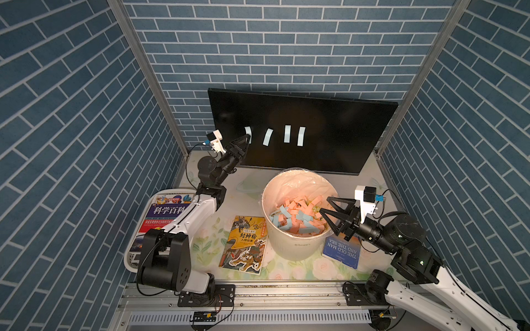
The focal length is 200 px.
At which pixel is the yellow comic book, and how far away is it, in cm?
(244, 251), 83.7 cm
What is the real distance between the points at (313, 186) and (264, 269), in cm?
38.4
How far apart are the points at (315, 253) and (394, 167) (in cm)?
68.6
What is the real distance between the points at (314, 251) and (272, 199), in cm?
28.9
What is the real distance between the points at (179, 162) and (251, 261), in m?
0.737
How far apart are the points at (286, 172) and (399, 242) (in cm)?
40.5
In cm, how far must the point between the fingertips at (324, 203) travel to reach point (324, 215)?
4.0
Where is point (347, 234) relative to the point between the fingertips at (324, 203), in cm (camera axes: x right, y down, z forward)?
4.6, 6.9, -5.8
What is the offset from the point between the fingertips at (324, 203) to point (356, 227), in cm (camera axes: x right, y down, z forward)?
6.1, 4.5, -8.0
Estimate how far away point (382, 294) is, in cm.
63.6
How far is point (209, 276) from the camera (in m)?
0.657
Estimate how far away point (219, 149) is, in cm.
71.0
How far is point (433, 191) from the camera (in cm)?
85.6
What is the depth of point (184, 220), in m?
0.499
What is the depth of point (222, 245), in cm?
87.4
